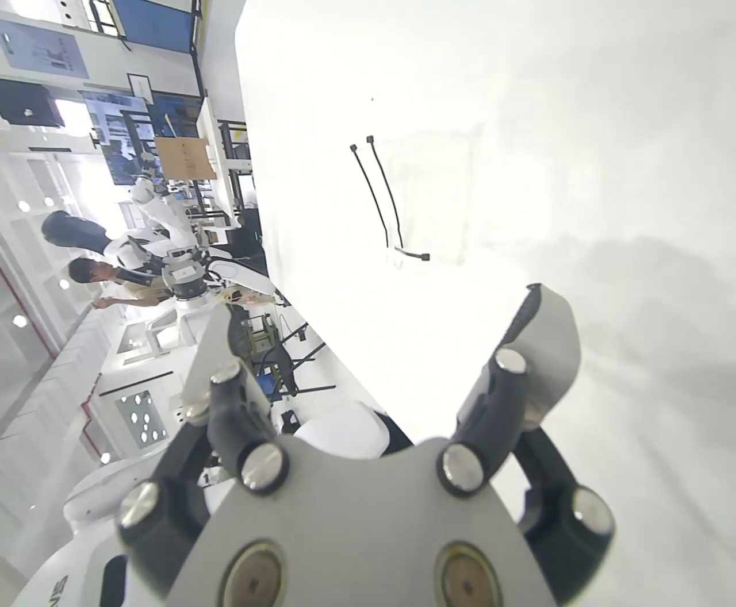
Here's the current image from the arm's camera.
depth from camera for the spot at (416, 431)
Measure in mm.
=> 298 mm
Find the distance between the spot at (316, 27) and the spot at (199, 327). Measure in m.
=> 0.574 m
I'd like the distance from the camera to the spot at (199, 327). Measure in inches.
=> 22.6 in
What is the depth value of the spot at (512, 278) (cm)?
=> 16.4 cm
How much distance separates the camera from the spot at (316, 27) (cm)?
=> 28.6 cm
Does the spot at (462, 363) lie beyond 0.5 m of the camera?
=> No
